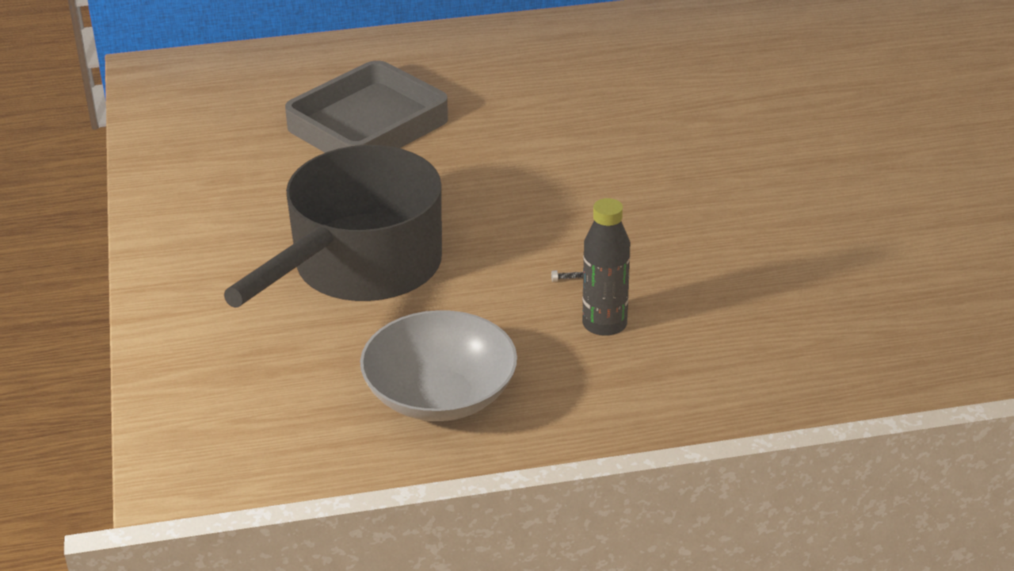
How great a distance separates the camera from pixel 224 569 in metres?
1.34

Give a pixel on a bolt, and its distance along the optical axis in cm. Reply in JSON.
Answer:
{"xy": [566, 275], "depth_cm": 188.8}

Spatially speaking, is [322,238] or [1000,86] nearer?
[322,238]

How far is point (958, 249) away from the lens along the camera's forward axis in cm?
193.1

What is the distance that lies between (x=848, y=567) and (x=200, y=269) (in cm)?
81.6

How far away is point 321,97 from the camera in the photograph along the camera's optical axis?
2.17m

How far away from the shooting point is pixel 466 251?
1.94m

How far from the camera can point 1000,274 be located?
189.4 cm

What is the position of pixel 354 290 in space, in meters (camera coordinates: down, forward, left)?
(0.006, 1.859, 0.166)

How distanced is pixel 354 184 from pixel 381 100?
260mm

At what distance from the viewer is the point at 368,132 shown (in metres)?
2.14

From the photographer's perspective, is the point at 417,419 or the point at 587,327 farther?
the point at 587,327

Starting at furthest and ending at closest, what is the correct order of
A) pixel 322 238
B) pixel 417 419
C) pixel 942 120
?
pixel 942 120 > pixel 322 238 > pixel 417 419

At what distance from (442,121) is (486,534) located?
875 mm

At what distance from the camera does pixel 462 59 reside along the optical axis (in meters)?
2.28

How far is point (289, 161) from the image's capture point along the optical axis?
2.09 m

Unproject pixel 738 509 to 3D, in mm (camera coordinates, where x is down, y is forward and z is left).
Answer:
(185, 1417, -192)

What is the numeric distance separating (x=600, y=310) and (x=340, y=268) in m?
0.29

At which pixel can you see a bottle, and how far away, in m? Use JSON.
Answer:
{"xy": [606, 270], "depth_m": 1.763}
